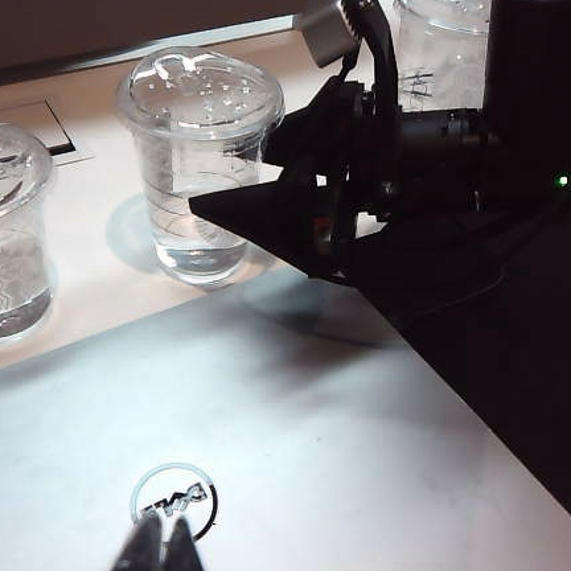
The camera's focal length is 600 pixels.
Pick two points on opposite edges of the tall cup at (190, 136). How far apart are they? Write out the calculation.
Real size ≈ 13.2 cm
Edge pixels: (157, 258), (214, 53)
Apparent size = √((214 - 157)² + (258 - 53)²) = 213 px
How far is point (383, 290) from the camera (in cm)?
40.3
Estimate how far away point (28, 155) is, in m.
0.316
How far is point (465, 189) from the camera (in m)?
0.317
